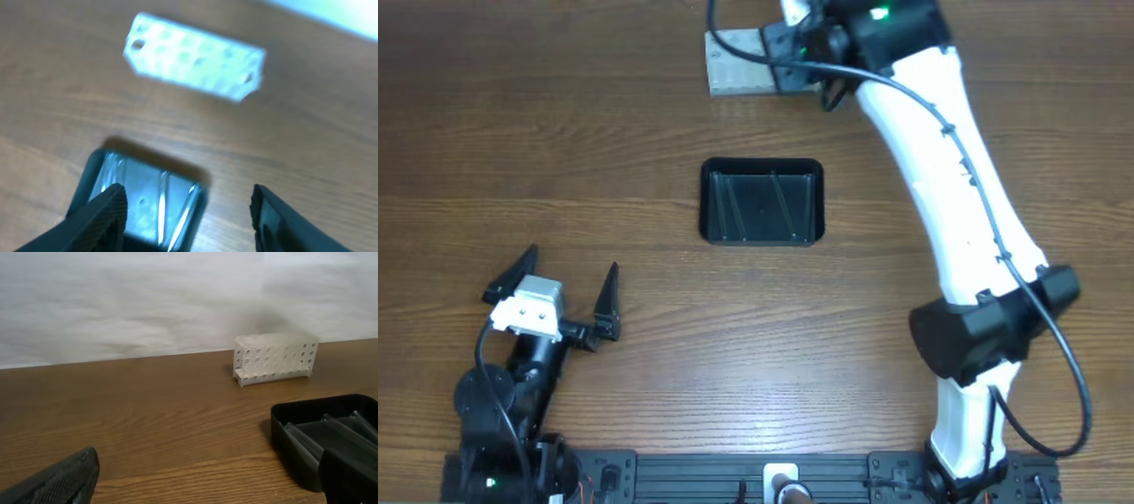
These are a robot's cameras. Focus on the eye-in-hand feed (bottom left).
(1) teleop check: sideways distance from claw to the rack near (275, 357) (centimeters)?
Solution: 12.1 cm to the right
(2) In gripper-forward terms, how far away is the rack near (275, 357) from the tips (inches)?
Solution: ~15.4 in
